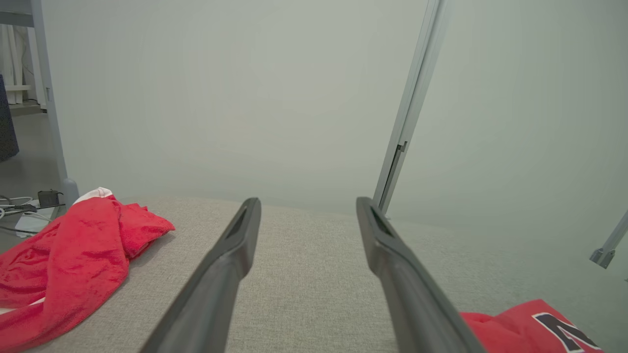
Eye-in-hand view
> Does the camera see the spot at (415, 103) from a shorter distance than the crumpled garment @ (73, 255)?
No.
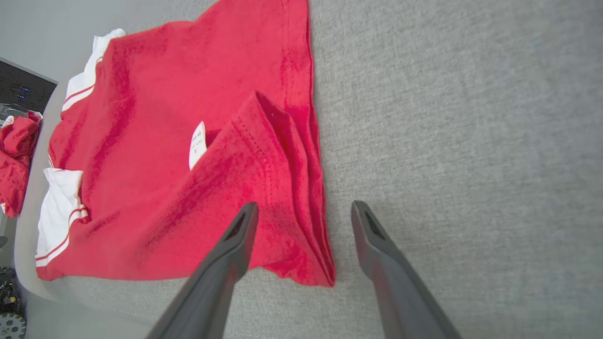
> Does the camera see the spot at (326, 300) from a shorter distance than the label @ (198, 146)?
Yes.
